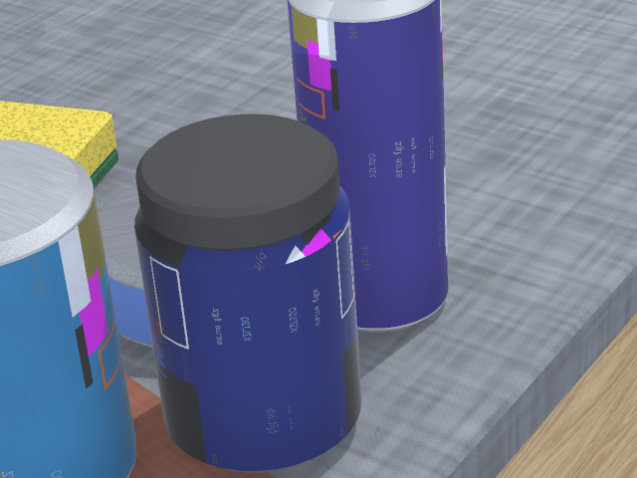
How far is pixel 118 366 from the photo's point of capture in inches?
19.18

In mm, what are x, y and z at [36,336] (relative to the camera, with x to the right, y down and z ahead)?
(-83, 29, 445)

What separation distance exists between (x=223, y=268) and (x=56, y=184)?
56 mm

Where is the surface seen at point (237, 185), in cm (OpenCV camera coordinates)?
(-2.5, -1.6, 46.0)

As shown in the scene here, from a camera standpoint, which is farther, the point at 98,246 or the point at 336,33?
the point at 336,33

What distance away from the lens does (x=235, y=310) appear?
1.519ft

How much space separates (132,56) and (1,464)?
366 millimetres

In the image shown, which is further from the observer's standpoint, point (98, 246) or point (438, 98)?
point (438, 98)

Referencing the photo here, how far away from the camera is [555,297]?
1.912 feet

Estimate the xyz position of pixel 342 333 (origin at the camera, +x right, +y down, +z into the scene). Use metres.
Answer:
(0.008, 0.030, 0.489)

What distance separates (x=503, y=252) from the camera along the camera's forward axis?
0.611 metres

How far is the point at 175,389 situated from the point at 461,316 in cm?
13.2

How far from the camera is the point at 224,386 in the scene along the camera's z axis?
1.575 ft

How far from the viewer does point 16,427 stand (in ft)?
1.503

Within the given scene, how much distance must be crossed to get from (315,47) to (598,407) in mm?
1392

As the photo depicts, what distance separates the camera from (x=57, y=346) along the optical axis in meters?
0.452

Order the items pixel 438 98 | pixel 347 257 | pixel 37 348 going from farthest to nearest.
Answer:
pixel 438 98, pixel 347 257, pixel 37 348

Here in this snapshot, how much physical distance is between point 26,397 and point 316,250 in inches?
3.85

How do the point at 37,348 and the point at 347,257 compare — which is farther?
the point at 347,257

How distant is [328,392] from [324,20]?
0.123m

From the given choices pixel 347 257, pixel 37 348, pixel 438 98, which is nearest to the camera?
pixel 37 348

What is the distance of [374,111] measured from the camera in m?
0.516

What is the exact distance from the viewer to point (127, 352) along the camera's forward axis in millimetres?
571
